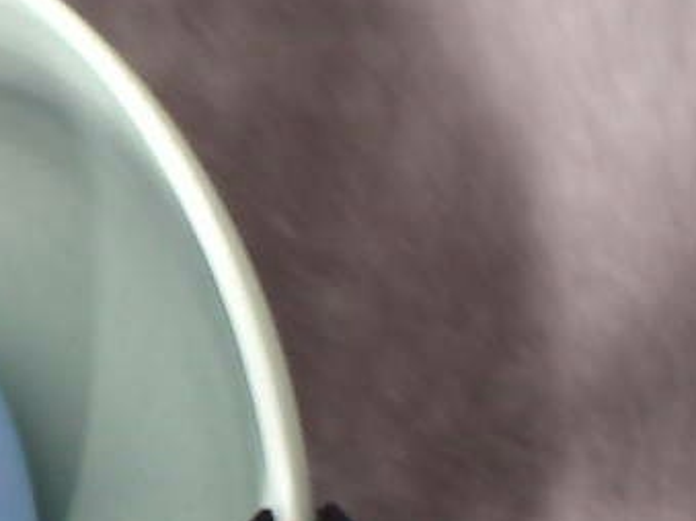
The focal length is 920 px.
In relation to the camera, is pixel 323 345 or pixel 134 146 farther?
pixel 323 345

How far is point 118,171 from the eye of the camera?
5.96 inches

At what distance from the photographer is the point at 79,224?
159 mm

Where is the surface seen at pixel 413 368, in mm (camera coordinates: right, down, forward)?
(11, 19, 160)

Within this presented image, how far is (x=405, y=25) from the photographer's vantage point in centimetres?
17.2

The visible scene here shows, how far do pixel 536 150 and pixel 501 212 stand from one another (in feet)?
0.038

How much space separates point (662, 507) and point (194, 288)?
79mm

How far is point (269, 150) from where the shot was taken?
0.180m

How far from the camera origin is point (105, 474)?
0.156m

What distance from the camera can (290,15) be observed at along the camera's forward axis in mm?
184

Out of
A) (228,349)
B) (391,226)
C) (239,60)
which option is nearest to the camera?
(228,349)

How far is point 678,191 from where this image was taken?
0.146 m

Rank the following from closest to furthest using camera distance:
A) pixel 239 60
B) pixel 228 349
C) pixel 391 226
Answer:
pixel 228 349
pixel 391 226
pixel 239 60

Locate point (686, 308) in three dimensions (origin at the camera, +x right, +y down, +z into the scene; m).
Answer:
(0.051, 0.007, 0.142)

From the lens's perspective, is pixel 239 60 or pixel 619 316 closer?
pixel 619 316

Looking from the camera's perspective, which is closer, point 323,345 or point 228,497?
point 228,497

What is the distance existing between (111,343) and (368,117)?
6.2cm

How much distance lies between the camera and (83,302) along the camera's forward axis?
0.159 m

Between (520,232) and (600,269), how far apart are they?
0.048 ft

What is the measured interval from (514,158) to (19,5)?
0.083m

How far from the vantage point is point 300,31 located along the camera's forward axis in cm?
18.2

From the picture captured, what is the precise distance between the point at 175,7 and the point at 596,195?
0.325 ft

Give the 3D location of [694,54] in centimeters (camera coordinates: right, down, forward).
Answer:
(5.3, -3.1, 14.8)
